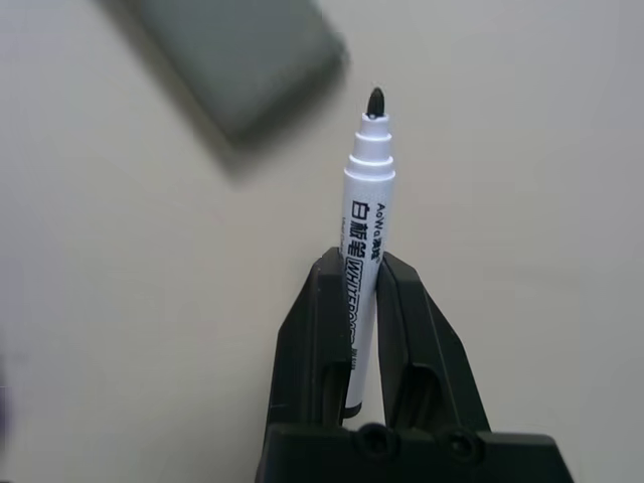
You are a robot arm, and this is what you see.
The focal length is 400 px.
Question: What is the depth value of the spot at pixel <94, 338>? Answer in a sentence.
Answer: Looking through the camera, the spot at pixel <94, 338> is about 18.9 cm away.

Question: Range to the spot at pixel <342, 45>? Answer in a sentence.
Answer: The spot at pixel <342, 45> lies at roughly 17.3 cm from the camera.

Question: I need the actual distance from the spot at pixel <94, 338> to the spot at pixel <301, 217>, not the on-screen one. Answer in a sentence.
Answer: The real-world distance between the spot at pixel <94, 338> and the spot at pixel <301, 217> is approximately 11.6 cm.

